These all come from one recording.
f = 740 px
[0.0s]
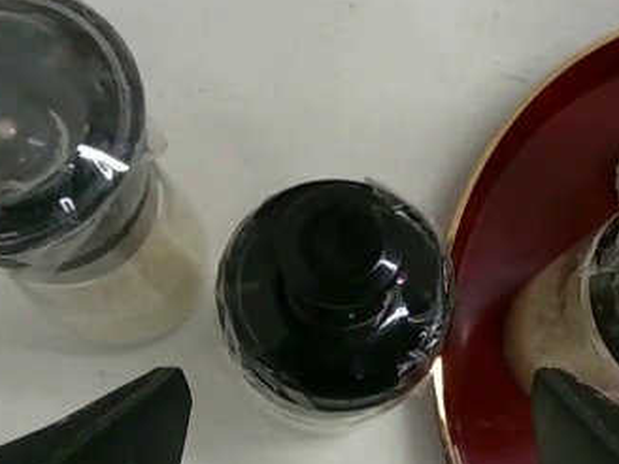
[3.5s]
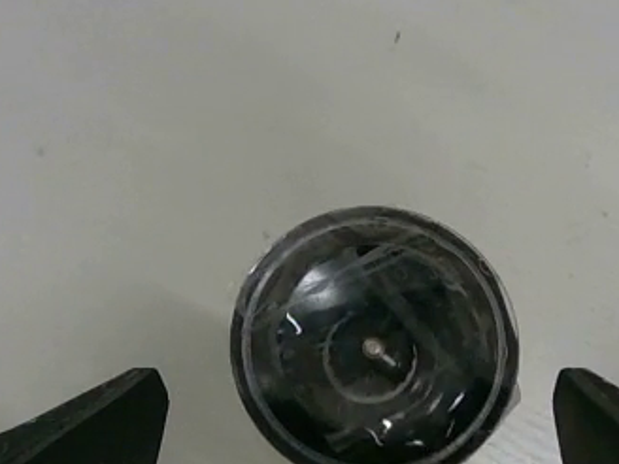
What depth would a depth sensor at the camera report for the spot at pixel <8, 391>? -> 0.281 m
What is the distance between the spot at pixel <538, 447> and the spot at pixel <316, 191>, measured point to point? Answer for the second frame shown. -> 0.138 m
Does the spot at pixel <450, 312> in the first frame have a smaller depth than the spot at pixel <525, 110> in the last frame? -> Yes
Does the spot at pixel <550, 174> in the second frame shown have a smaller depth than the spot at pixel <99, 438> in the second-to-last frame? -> No
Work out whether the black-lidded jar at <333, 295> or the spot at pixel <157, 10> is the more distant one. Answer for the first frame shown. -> The spot at pixel <157, 10>
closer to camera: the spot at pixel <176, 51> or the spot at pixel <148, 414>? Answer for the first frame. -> The spot at pixel <148, 414>
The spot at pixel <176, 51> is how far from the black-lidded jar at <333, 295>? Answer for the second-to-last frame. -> 0.199 m
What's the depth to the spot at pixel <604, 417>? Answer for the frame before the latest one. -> 0.106 m
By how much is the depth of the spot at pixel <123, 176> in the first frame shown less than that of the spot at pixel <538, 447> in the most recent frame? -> 0.114 m
